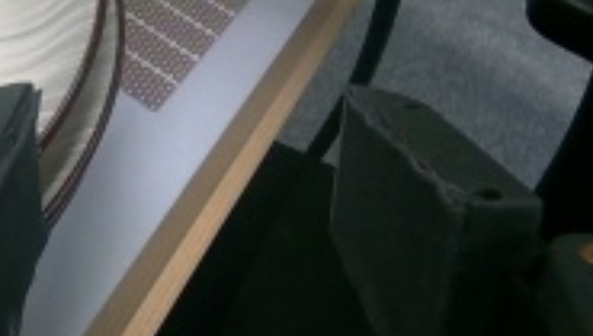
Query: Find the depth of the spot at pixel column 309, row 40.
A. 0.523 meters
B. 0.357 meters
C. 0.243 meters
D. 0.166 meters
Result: C
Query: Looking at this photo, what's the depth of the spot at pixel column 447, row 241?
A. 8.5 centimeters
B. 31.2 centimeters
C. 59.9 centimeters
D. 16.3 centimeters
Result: A
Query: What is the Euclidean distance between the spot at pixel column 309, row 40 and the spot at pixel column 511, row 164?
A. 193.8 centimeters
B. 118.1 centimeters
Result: B
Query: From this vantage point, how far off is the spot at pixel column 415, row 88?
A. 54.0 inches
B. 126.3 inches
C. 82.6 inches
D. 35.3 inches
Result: A
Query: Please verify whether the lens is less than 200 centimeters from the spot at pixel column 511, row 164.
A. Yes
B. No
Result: A
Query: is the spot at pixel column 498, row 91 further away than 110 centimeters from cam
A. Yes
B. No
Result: A
